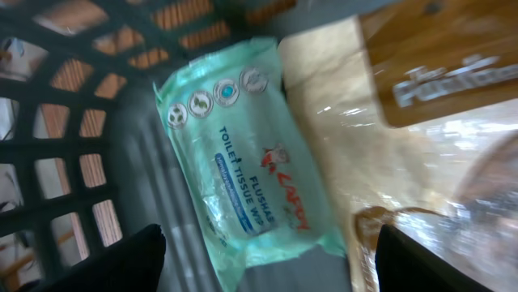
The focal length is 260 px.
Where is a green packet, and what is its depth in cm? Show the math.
Pixel: (265, 214)
Edges: (209, 54), (279, 260)
Apparent size = √((279 - 209)² + (260 - 54)²) = 218 px
True size ≈ 12.0 cm
Depth = focal length · true size / apparent size = 260 · 12.0 / 218 = 14.3 cm
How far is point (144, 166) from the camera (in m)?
0.17
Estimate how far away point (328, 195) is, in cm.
13.7
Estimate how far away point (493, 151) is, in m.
0.11
